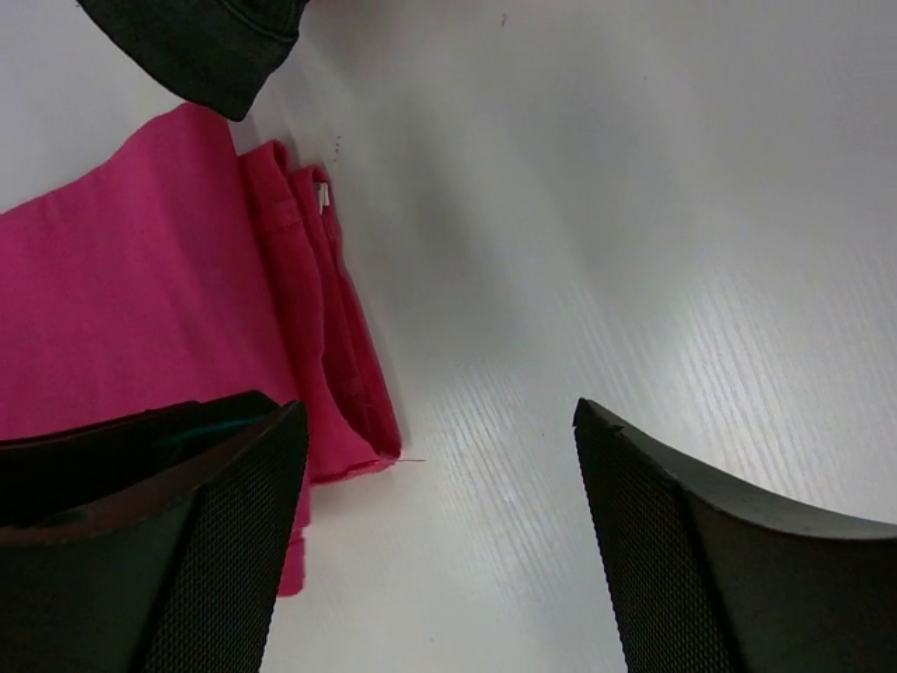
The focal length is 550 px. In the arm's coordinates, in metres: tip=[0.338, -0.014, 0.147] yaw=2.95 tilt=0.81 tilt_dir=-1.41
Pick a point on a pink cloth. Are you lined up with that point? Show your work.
Pink cloth: at (150, 295)
Where the gripper would land, going straight down: (533, 348)
Gap right in the image ≈ -0.234 m
Gap up in the image ≈ 0.027 m
Image right, in the arm's axes = (cos(yaw), sin(yaw)) = (cos(2.95), sin(2.95)) = (-0.982, 0.190)
Image up, in the arm's axes = (-sin(yaw), cos(yaw)) = (-0.190, -0.982)
Move = gap right · image right + gap up · image up = -0.234 · (-0.982, 0.190) + 0.027 · (-0.190, -0.982) = (0.225, -0.071) m
New position = tip + move = (0.338, -0.014) + (0.225, -0.071) = (0.563, -0.085) m
Distance to move = √(0.225² + (-0.071)²) = 0.236 m
Lined up (within 0.02 m)? 0.236 ≥ 0.02, so no
